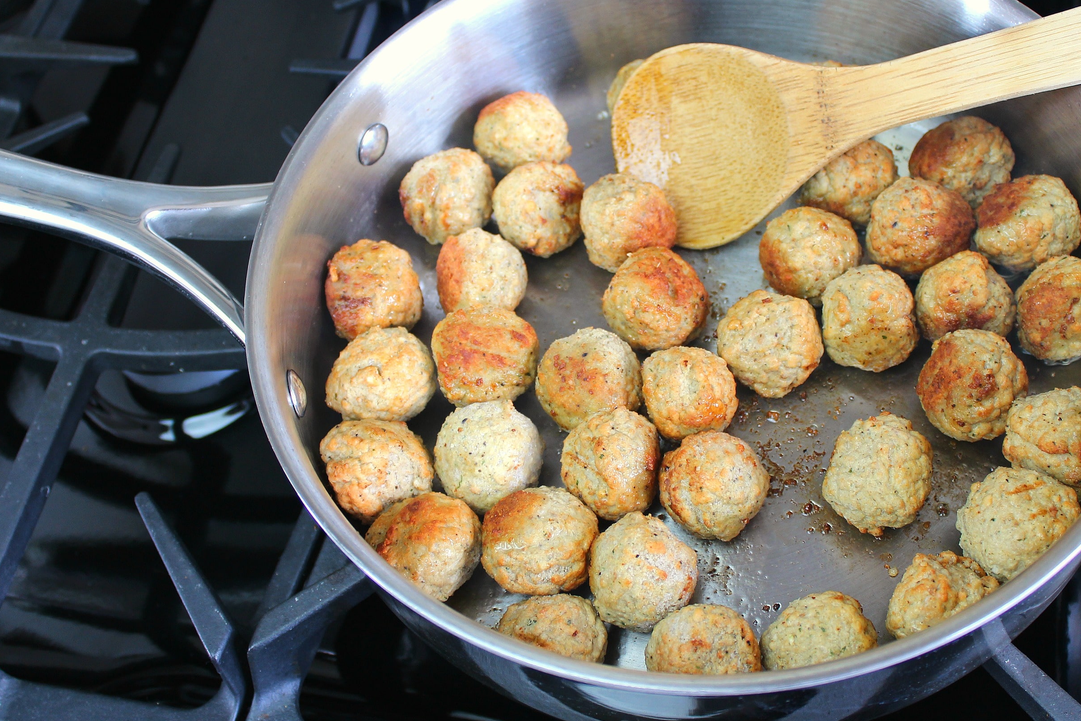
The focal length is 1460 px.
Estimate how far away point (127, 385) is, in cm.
46.9
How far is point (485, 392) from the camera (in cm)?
43.0
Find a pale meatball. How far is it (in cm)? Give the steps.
Position in the image: (879, 474)
Endpoints: (858, 527), (900, 417)
Span in pixels = √((900 − 858)² + (527 − 417)²) = 118 px
Physical span ≈ 3.2 cm
Depth = focal length × physical span ÷ span in pixels = 1460 × 3.2 ÷ 118 = 39.6 cm
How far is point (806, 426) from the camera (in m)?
0.430
